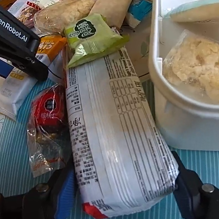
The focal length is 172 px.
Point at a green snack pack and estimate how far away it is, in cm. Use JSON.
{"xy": [90, 37], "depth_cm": 12.3}
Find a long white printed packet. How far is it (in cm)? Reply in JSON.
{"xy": [116, 126], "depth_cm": 10.2}
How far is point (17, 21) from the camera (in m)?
0.096
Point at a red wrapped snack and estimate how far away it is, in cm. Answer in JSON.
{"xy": [48, 110], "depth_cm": 12.9}
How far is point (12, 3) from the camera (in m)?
0.845
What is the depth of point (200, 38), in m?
0.148
